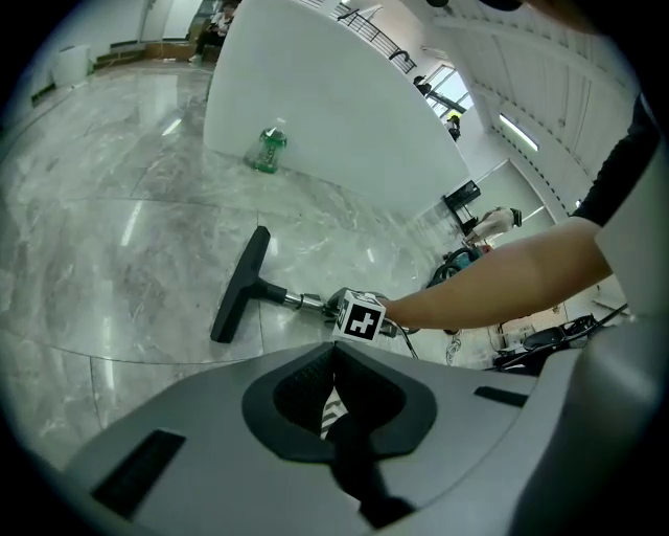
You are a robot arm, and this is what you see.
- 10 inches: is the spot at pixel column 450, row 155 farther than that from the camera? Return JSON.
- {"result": true}
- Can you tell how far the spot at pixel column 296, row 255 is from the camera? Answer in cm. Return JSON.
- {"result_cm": 46.6}
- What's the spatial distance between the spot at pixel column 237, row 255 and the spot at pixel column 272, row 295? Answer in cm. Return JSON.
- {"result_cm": 14.0}
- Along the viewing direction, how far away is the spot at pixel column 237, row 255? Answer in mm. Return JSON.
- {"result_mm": 364}
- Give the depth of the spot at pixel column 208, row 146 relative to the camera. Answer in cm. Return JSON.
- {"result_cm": 42.1}
